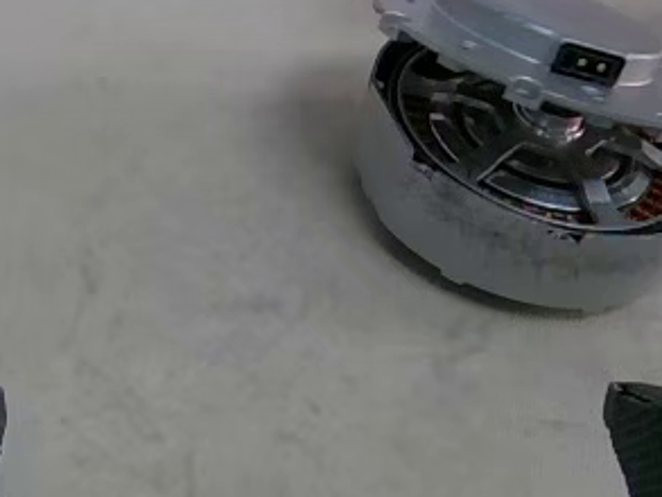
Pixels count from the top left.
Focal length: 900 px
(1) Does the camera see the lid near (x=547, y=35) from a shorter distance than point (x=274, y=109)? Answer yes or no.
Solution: yes
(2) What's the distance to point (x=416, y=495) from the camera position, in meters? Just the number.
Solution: 0.181
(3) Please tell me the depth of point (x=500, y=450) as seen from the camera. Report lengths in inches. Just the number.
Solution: 7.7
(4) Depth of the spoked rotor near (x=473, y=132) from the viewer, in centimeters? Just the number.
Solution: 23.2
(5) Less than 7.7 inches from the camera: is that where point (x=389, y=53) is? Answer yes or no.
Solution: no
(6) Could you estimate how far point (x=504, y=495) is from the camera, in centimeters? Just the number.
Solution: 18.6
